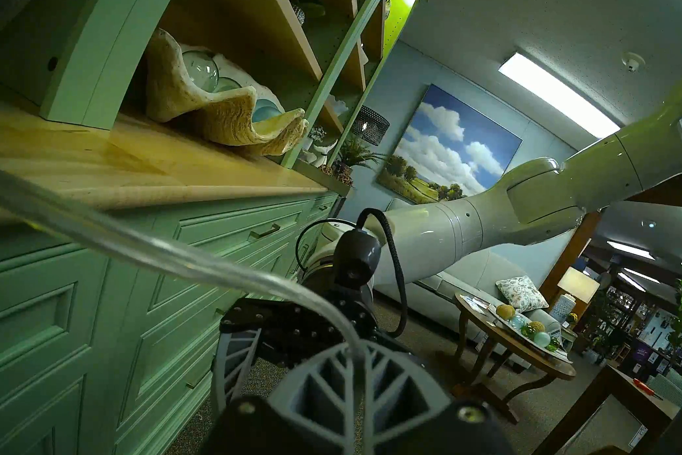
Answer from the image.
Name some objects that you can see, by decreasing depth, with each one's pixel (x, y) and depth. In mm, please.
1. landscape painting: [448, 150]; 3474 mm
2. light gray sofa: [477, 274]; 3443 mm
3. table lamp: [574, 283]; 3400 mm
4. floral pillow: [520, 292]; 3171 mm
5. green potted plant: [354, 151]; 3056 mm
6. wooden coffee table: [554, 368]; 1654 mm
7. glass ball: [264, 109]; 794 mm
8. glass ball: [201, 67]; 584 mm

